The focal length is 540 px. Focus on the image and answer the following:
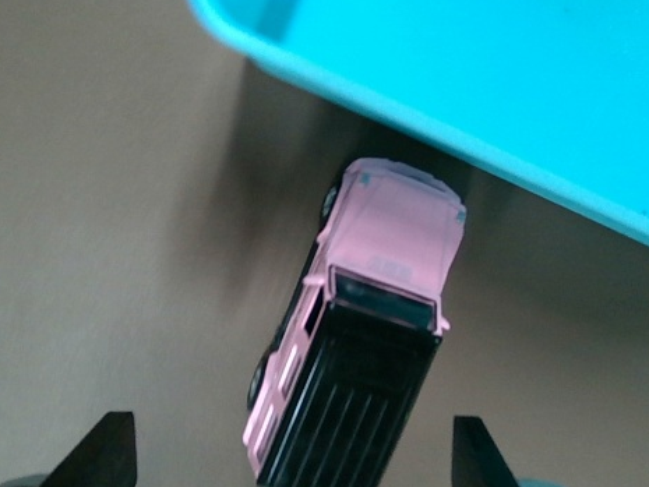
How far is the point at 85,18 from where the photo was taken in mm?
200

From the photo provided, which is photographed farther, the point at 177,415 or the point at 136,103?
the point at 177,415

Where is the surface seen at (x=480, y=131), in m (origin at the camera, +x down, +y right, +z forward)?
(-0.047, 0.066, 0.227)

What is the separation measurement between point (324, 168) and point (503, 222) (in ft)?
0.27

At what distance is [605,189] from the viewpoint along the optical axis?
0.24 metres

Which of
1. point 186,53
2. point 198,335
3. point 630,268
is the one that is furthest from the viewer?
point 630,268

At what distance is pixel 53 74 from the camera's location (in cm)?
20.2

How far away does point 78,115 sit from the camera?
20.6 centimetres

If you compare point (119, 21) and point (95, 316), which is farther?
point (95, 316)

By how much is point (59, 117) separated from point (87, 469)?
137mm

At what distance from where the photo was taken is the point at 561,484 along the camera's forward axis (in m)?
0.27

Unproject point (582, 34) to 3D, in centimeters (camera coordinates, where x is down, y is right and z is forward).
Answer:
(-8.9, 11.0, 22.4)

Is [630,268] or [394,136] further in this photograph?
[630,268]

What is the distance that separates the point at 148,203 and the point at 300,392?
9.6 cm

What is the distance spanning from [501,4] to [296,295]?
147 millimetres

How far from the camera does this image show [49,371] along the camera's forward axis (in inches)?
8.79

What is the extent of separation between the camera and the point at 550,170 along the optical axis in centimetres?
23.4

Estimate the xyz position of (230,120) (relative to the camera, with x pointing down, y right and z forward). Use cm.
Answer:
(-4.9, -3.7, 21.4)

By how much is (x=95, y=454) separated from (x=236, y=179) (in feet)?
0.39

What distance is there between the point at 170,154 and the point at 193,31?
4.8 centimetres

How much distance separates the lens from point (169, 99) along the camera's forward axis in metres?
0.21

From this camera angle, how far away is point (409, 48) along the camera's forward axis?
0.707 ft

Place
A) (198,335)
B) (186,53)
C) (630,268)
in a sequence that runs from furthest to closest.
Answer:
(630,268) → (198,335) → (186,53)
